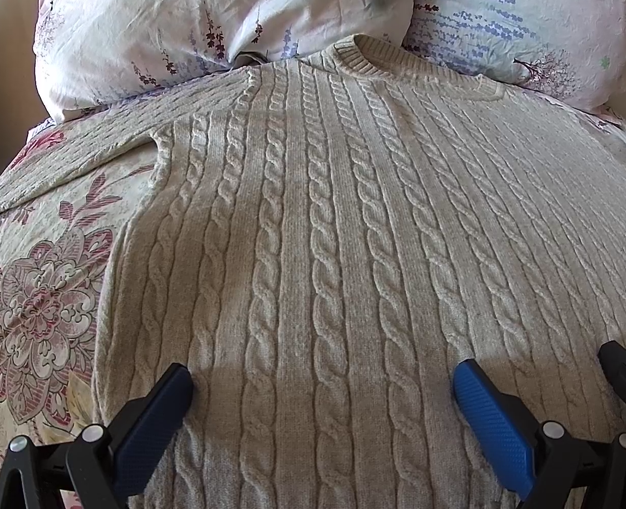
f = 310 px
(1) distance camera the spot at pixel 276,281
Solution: 0.133 meters
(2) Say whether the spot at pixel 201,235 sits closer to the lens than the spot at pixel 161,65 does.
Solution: yep
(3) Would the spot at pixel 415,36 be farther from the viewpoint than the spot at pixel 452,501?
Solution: yep
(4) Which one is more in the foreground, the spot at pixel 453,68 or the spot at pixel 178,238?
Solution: the spot at pixel 178,238
